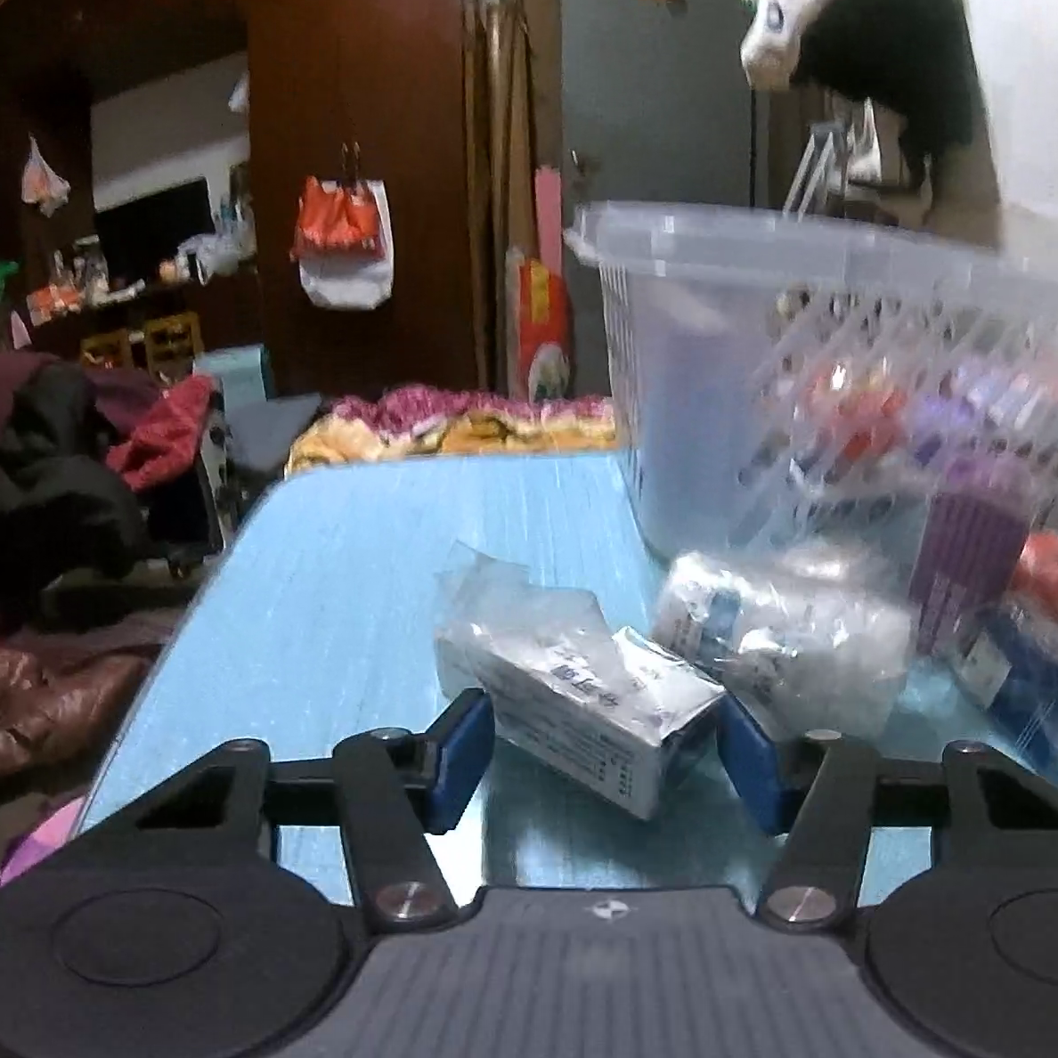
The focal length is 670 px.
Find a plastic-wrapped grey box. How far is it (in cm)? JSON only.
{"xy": [611, 710], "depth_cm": 13.3}
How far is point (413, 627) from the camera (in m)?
0.23
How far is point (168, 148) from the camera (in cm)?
204.2
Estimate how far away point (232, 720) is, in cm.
18.0
